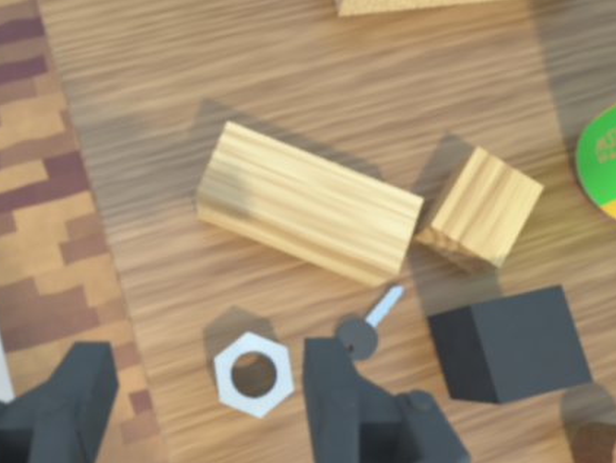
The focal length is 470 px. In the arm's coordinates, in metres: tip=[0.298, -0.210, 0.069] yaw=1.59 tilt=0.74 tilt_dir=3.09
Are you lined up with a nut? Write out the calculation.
Nut: pixel (280, 374)
Where the gripper would land if lowered vertically: (214, 367)
Error right in the image ≈ 0.029 m
Error up in the image ≈ -0.004 m
Image right, in the arm's axes = (cos(yaw), sin(yaw)) = (cos(1.59), sin(1.59)) = (-0.019, 1.000)
Image up, in the arm's axes = (-sin(yaw), cos(yaw)) = (-1.000, -0.019)
Move = error right × image right + error up × image up = 0.029 × (-0.019, 1.000) + (-0.004) × (-1.000, -0.019) = (0.003, 0.029) m
Goal = tip + move = (0.298, -0.210) + (0.003, 0.029) = (0.301, -0.181) m
Distance to move = √(0.003² + 0.029²) = 0.029 m
Lined up (within 0.02 m)? 0.029 ≥ 0.02, so no
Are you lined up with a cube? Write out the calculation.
Cube: pixel (510, 348)
Where the gripper would land if lowered vertically: (214, 367)
Error right in the image ≈ 0.119 m
Error up in the image ≈ 0.005 m
Image right, in the arm's axes = (cos(yaw), sin(yaw)) = (cos(1.59), sin(1.59)) = (-0.019, 1.000)
Image up, in the arm's axes = (-sin(yaw), cos(yaw)) = (-1.000, -0.019)
Move = error right × image right + error up × image up = 0.119 × (-0.019, 1.000) + 0.005 × (-1.000, -0.019) = (-0.007, 0.119) m
Goal = tip + move = (0.298, -0.210) + (-0.007, 0.119) = (0.291, -0.091) m
Distance to move = √((-0.007)² + 0.119²) = 0.119 m
Lined up (within 0.02 m)? 0.119 ≥ 0.02, so no
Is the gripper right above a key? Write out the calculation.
Key: pixel (365, 329)
Where the gripper would land if lowered vertically: (214, 367)
Error right in the image ≈ 0.072 m
Error up in the image ≈ 0.017 m
Image right, in the arm's axes = (cos(yaw), sin(yaw)) = (cos(1.59), sin(1.59)) = (-0.019, 1.000)
Image up, in the arm's axes = (-sin(yaw), cos(yaw)) = (-1.000, -0.019)
Move = error right × image right + error up × image up = 0.072 × (-0.019, 1.000) + 0.017 × (-1.000, -0.019) = (-0.018, 0.072) m
Goal = tip + move = (0.298, -0.210) + (-0.018, 0.072) = (0.280, -0.138) m
Distance to move = √((-0.018)² + 0.072²) = 0.074 m
Lined up (within 0.02 m)? 0.074 ≥ 0.02, so no
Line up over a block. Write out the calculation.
Block: pixel (307, 206)
Where the gripper would land if lowered vertically: (214, 367)
Error right in the image ≈ 0.041 m
Error up in the image ≈ 0.067 m
Image right, in the arm's axes = (cos(yaw), sin(yaw)) = (cos(1.59), sin(1.59)) = (-0.019, 1.000)
Image up, in the arm's axes = (-sin(yaw), cos(yaw)) = (-1.000, -0.019)
Move = error right × image right + error up × image up = 0.041 × (-0.019, 1.000) + 0.067 × (-1.000, -0.019) = (-0.068, 0.040) m
Goal = tip + move = (0.298, -0.210) + (-0.068, 0.040) = (0.230, -0.170) m
Distance to move = √((-0.068)² + 0.040²) = 0.079 m
Lined up before moving (within 0.02 m)? 0.079 ≥ 0.02, so no
